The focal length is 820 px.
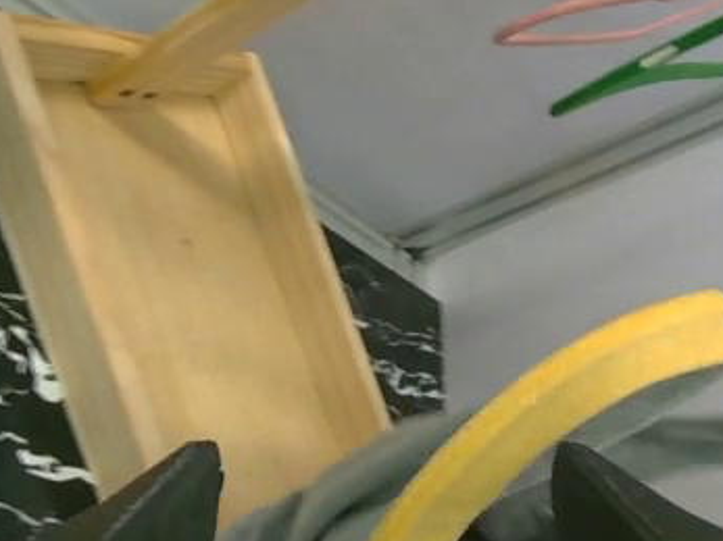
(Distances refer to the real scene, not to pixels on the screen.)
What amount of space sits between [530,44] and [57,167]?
15.83 inches

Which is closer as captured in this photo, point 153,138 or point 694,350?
point 694,350

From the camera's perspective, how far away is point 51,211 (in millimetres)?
475

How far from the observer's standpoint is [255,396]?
60.6cm

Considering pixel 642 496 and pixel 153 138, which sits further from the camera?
pixel 153 138

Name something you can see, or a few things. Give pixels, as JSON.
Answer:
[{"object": "hanger", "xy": [553, 390]}]

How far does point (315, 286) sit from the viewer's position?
656mm

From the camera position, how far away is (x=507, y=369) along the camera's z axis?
78.8 centimetres

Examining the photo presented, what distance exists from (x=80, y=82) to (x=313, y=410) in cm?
29.4

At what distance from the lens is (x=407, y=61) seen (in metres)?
0.713

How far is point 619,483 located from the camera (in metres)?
0.115

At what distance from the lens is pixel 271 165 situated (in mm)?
666

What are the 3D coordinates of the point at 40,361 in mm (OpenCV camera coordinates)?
(-190, 54, 487)

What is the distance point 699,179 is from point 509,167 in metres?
0.184

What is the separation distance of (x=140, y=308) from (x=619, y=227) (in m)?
0.452

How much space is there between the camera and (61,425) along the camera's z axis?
48.2 centimetres

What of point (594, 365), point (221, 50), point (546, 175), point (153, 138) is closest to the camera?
point (594, 365)

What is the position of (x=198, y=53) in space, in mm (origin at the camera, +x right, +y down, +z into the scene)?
(-106, -141, 557)
